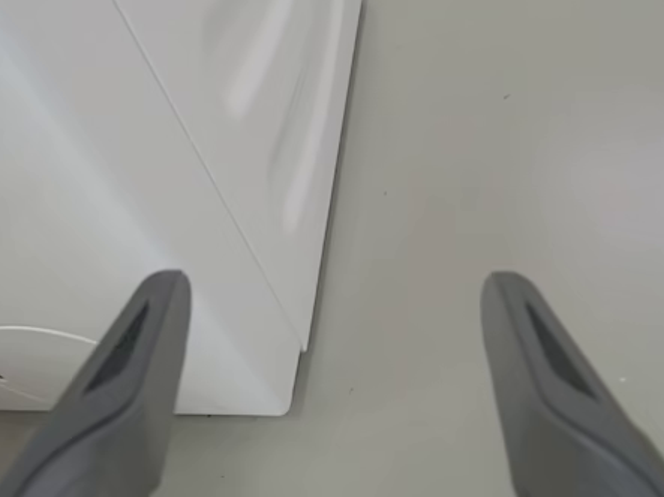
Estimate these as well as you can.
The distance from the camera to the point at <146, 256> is 288 millimeters.
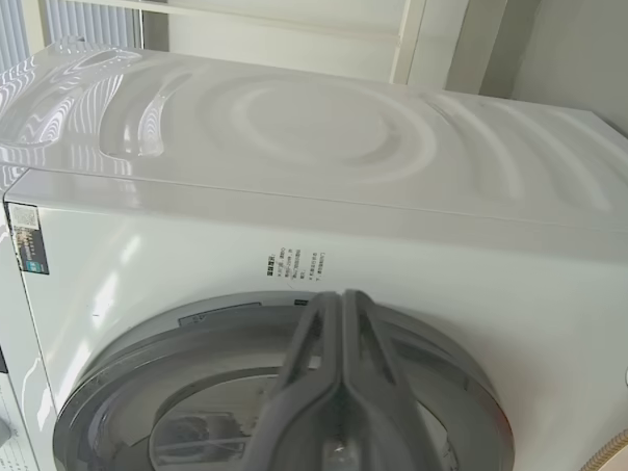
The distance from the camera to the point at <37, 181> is 423 millimeters.
